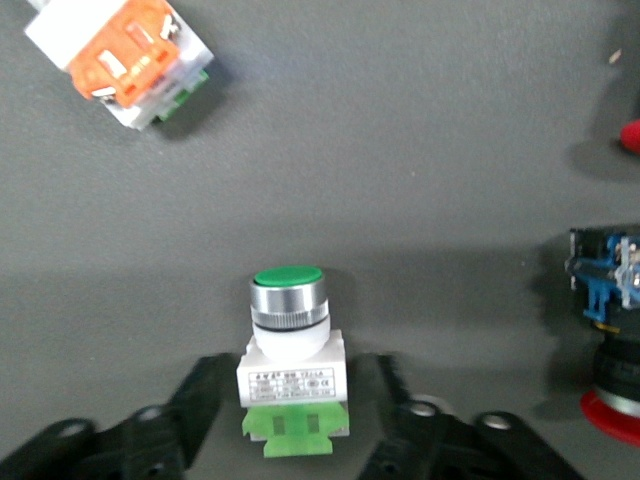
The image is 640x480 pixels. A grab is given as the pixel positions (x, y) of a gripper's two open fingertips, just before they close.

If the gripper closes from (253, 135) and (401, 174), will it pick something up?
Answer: No

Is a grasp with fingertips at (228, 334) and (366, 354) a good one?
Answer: Yes

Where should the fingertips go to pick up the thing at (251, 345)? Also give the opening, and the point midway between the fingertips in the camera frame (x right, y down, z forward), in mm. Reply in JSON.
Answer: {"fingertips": [[217, 347], [372, 342]], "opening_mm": 61, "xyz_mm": [-11, 39, 151]}

